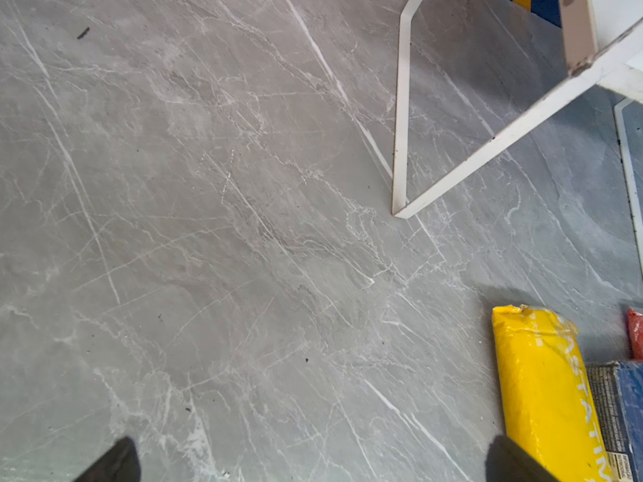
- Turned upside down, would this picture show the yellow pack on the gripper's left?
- yes
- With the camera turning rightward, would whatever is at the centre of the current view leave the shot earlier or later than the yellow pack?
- earlier
